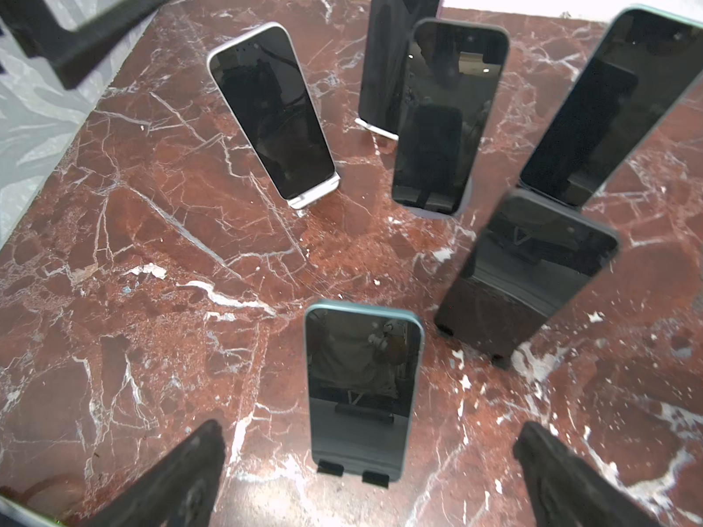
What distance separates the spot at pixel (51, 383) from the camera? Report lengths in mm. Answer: 340mm.
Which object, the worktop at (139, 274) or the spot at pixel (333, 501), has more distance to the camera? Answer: The worktop at (139, 274).
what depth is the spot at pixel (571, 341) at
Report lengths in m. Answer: 0.277m.
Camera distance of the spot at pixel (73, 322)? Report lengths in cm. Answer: 36.1cm.
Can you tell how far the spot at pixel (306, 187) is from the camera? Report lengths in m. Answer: 0.349m.
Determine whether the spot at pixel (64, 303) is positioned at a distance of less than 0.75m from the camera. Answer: Yes.
